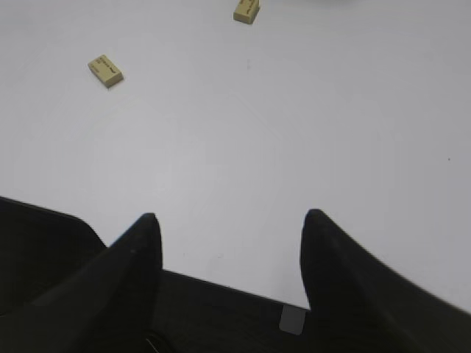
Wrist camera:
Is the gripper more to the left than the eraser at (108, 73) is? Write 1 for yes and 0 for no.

0

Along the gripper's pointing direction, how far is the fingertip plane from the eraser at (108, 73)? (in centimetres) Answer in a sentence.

The gripper's remaining advance to be level with the eraser at (108, 73) is 28.5 centimetres.

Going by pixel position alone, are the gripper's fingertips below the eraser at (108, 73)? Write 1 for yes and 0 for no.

1.

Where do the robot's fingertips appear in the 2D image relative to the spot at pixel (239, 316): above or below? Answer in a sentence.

The robot's fingertips appear above the spot at pixel (239, 316) in the 2D image.

